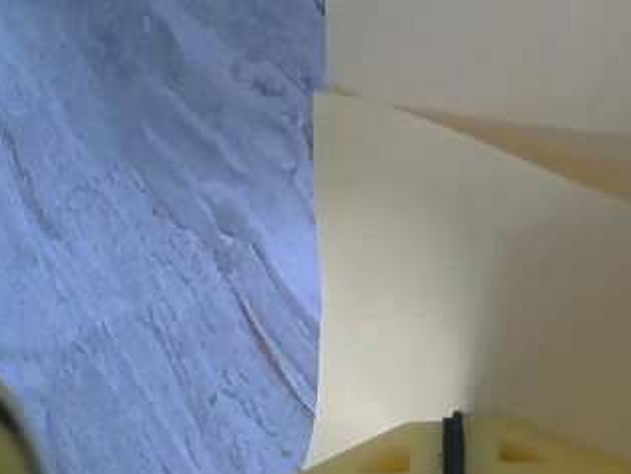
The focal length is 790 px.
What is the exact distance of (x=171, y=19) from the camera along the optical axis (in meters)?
0.13

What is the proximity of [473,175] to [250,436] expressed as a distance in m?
0.08

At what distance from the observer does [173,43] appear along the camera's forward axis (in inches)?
5.21

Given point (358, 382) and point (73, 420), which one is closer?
point (358, 382)

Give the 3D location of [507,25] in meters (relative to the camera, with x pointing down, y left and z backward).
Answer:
(-0.022, -0.020, -0.077)

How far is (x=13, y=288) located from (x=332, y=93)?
0.16 metres

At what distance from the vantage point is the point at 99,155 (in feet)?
0.55

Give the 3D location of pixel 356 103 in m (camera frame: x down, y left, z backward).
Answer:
(-0.017, -0.005, -0.099)

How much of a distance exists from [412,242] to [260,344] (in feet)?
0.15

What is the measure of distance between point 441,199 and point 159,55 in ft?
0.22

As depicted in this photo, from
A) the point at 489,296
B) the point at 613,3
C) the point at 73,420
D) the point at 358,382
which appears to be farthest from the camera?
the point at 73,420

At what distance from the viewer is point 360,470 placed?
0.08 meters

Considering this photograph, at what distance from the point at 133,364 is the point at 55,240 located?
40mm

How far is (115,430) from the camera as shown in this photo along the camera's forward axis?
195 mm

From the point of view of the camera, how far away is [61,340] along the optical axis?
21.0 cm

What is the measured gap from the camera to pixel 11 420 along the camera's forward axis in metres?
0.08

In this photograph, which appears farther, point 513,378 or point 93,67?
point 93,67

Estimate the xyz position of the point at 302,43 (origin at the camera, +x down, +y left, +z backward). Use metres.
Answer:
(-0.026, 0.002, -0.105)

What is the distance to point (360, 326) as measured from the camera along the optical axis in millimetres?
109

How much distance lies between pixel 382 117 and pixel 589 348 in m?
0.04

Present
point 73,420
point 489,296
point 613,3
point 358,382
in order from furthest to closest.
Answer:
point 73,420 → point 358,382 → point 489,296 → point 613,3

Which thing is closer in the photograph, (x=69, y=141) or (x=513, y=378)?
(x=513, y=378)

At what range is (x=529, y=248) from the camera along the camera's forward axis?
8.2 centimetres
